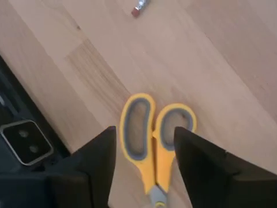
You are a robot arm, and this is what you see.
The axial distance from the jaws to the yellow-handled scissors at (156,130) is 6.6 cm.
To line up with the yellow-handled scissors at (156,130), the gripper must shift right.
